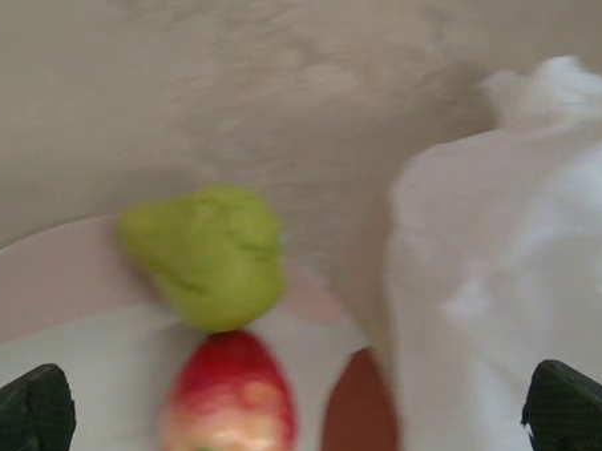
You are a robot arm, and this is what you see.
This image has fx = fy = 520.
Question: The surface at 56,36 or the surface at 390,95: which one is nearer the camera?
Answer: surface at 56,36

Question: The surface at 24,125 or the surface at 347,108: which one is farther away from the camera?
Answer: surface at 347,108

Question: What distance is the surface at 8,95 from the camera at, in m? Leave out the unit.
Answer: 0.296

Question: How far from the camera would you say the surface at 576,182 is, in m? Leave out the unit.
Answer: 0.172

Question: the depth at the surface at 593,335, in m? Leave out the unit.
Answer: 0.173

